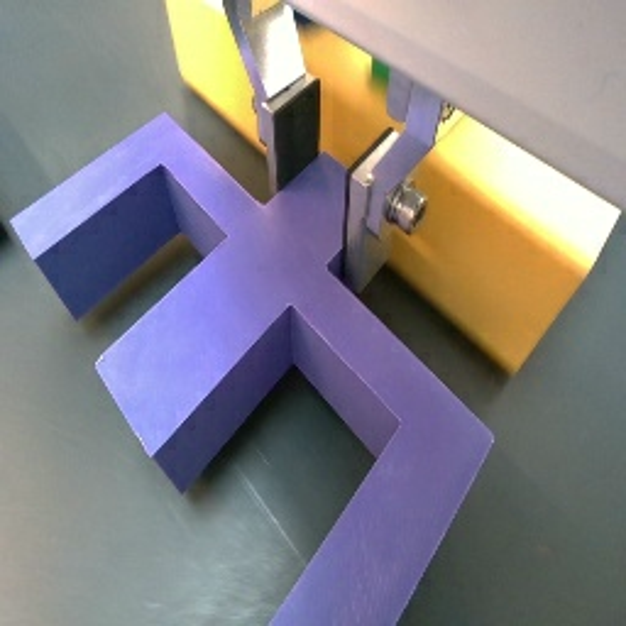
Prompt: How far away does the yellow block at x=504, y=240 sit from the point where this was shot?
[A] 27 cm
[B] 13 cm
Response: [B] 13 cm

